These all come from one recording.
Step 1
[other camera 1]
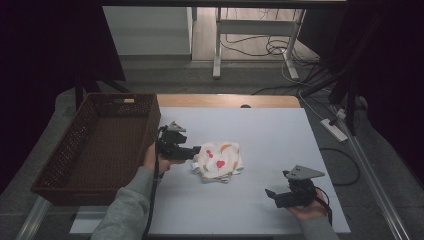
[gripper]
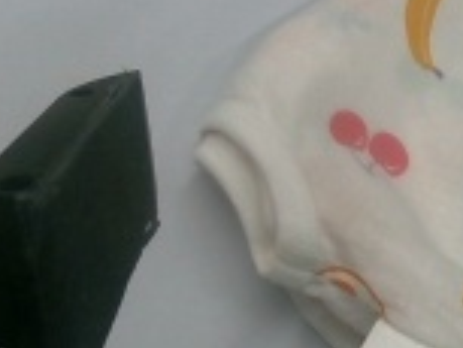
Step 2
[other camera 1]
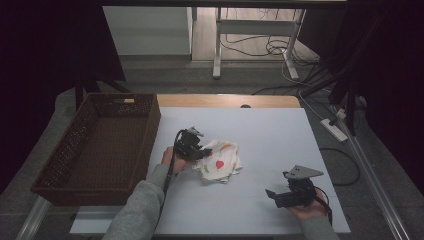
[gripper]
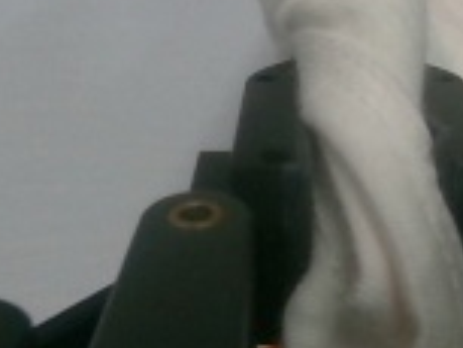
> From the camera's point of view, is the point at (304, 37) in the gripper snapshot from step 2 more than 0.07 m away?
yes
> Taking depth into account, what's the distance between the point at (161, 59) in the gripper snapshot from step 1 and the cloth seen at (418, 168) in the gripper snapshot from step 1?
~0.094 m
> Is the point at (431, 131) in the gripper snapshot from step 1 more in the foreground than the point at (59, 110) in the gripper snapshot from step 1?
no
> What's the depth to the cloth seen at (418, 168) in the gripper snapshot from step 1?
It's about 0.203 m away.
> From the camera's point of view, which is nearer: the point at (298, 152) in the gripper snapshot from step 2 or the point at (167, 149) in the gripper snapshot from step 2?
The point at (298, 152) in the gripper snapshot from step 2 is nearer the lens.
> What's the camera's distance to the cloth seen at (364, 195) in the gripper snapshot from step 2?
The cloth seen at (364, 195) in the gripper snapshot from step 2 sits about 0.088 m away.
